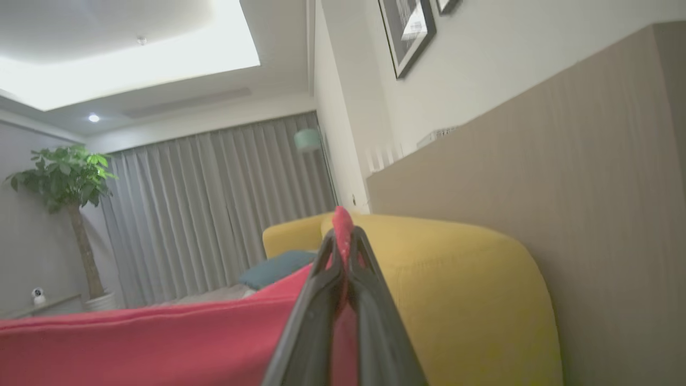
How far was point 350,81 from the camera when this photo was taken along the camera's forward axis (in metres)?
1.764

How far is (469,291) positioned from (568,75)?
1.142 ft

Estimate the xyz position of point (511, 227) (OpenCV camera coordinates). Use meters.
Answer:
(0.353, 0.027, 0.551)

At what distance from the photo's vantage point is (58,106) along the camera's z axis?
8.497ft

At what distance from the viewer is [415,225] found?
0.629 metres

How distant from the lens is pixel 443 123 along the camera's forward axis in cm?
116.9

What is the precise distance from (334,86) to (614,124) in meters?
1.882

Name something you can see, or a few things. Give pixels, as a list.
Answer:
- garment [134,343]

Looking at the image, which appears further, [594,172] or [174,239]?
[174,239]

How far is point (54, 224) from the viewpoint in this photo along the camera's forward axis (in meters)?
2.636

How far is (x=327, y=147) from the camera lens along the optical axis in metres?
3.395

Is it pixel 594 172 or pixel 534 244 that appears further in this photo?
pixel 534 244

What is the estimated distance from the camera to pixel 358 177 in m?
1.889

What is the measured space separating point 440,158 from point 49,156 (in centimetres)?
366.9

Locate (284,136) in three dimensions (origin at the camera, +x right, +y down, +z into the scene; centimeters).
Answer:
(-83.4, -108.8, 370.8)

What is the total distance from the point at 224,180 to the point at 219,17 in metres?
1.972

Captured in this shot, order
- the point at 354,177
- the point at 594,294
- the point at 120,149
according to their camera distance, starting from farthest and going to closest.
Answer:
the point at 120,149, the point at 354,177, the point at 594,294

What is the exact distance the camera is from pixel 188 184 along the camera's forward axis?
11.568ft
